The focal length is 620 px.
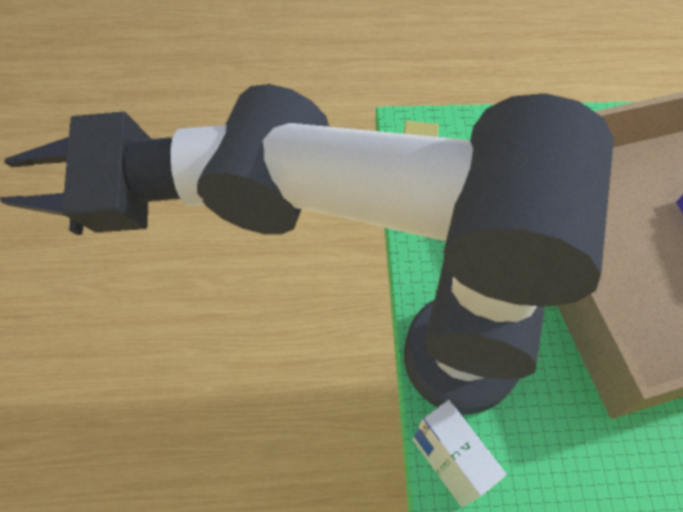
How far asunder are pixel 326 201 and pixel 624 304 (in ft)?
1.228

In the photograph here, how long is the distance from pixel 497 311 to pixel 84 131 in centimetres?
36.5

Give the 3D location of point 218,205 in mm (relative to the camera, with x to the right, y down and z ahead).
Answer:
(-103, -42, 522)

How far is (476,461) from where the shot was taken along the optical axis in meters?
0.490

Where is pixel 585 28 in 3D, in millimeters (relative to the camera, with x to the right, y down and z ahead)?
(793, -737, 1974)

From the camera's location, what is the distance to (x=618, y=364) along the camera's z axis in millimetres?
551

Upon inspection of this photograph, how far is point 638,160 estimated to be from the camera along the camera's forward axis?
726 mm

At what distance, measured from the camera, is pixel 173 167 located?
0.505m

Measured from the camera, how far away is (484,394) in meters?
0.565

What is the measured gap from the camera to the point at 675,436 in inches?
22.87

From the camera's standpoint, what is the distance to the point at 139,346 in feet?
4.844

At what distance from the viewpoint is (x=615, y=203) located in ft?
2.289

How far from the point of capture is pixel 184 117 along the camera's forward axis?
1792 mm

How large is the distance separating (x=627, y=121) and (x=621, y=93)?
131.8 cm

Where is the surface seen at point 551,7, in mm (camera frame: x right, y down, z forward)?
(695, -826, 2020)

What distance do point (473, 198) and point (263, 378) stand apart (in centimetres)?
117.5
